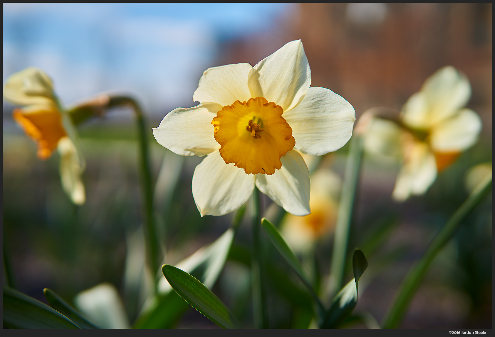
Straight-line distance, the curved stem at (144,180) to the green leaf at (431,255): 16.2 cm.
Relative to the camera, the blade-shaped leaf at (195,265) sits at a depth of 19.9 cm.
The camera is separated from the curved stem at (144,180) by 21.8 cm.
